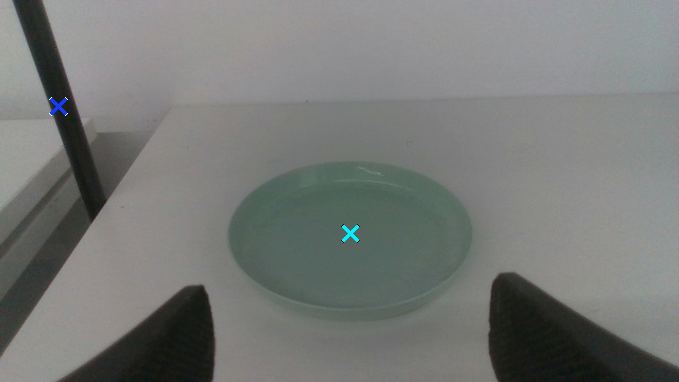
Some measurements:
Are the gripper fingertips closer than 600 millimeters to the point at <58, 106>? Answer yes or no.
yes
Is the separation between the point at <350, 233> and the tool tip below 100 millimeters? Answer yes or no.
no
